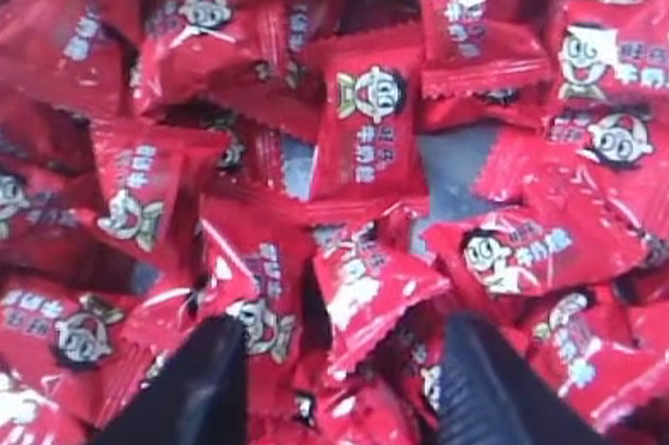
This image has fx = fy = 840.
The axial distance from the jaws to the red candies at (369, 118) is 3.0 inches.
